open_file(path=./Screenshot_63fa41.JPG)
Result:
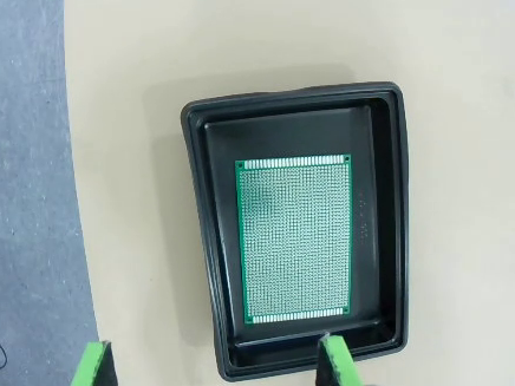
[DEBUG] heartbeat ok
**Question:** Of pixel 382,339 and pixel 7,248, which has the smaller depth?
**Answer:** pixel 382,339

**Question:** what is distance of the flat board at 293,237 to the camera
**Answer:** 293 mm

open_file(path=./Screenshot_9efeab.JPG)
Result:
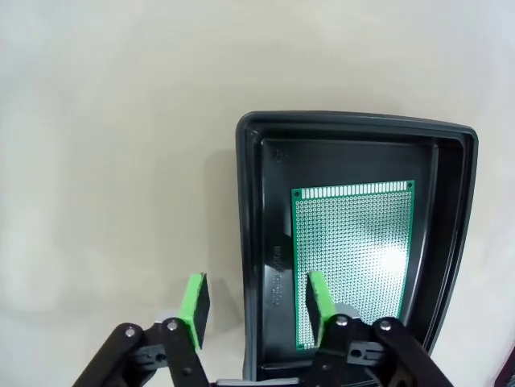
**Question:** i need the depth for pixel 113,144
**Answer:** 156 mm

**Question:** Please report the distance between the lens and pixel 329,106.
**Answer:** 155 mm

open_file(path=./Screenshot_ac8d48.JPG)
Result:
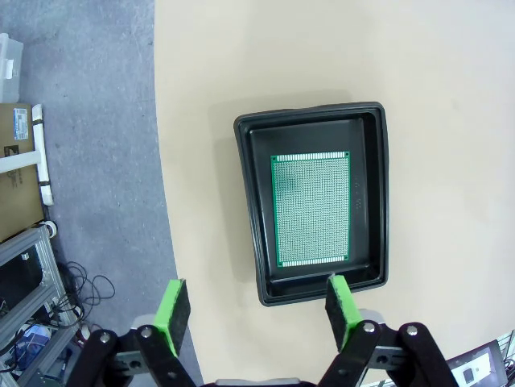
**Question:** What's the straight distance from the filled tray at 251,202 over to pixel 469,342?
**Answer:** 463 mm

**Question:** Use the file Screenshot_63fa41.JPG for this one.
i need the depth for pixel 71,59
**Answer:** 257 mm

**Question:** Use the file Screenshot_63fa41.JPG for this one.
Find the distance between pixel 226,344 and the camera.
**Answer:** 275 mm

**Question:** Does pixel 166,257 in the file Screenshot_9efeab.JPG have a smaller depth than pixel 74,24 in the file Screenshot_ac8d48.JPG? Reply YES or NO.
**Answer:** YES

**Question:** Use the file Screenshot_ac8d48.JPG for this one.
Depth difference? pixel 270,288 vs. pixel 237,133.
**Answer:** 55 mm

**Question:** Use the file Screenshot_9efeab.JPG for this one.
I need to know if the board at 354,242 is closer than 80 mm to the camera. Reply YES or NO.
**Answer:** NO

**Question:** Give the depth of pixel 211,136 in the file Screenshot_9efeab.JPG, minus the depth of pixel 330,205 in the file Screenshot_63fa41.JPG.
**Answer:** -135 mm

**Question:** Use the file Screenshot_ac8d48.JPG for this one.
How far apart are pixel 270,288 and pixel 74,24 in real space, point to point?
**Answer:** 1369 mm

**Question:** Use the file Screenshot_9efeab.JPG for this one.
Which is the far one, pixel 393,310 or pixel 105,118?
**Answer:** pixel 393,310

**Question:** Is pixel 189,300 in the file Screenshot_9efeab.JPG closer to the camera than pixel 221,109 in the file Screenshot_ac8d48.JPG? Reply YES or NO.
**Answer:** YES

